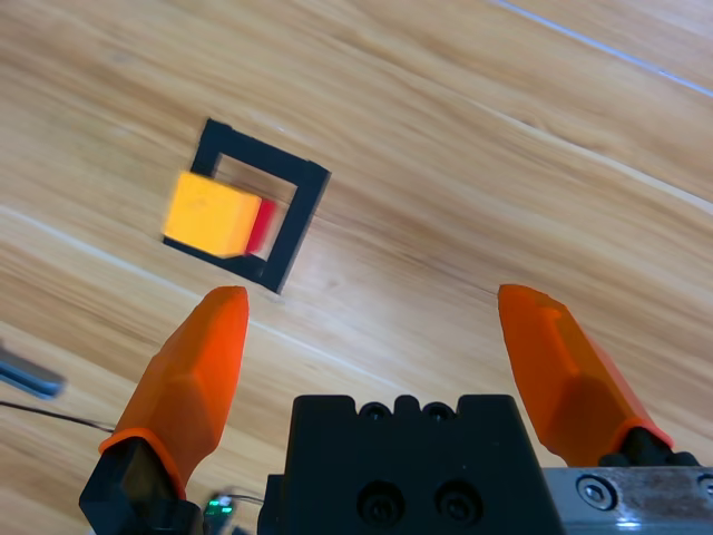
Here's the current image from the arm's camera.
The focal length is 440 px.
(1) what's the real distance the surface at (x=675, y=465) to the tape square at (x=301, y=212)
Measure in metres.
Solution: About 0.283m
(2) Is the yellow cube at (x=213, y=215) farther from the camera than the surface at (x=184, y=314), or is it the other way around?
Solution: The surface at (x=184, y=314)
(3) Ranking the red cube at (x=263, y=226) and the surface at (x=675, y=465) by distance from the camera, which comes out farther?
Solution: The red cube at (x=263, y=226)
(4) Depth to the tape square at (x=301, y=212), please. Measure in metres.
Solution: About 0.332m
